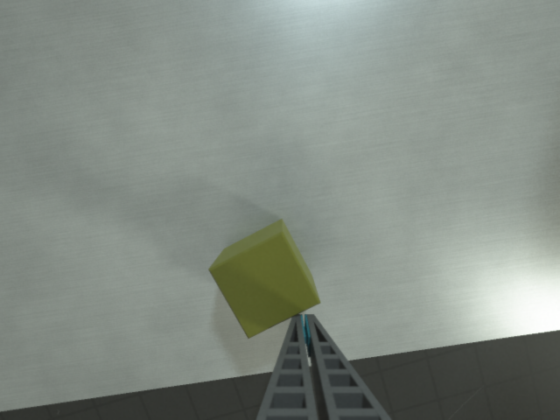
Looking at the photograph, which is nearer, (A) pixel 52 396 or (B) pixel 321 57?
(B) pixel 321 57

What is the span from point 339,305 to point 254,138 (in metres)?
0.105

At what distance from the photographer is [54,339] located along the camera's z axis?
164 mm

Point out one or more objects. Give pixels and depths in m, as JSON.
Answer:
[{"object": "cube", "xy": [264, 279], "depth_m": 0.122}]

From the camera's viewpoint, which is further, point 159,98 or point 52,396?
point 52,396

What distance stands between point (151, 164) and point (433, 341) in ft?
0.615

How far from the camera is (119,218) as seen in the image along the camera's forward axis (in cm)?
15.5

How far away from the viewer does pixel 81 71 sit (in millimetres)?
146

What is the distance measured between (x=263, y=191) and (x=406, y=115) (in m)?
0.085

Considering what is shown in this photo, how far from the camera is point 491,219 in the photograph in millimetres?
155

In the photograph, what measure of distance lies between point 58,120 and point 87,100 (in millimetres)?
19

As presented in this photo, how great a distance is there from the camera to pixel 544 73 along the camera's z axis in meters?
0.145

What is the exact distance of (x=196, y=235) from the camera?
15.6 cm

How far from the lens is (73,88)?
0.147m

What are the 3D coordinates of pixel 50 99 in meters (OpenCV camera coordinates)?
(-0.120, -0.058, 0.147)

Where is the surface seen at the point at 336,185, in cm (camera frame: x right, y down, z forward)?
(3.0, -1.3, 15.3)

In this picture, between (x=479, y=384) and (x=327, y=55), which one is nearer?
(x=327, y=55)

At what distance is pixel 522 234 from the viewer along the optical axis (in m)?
0.156
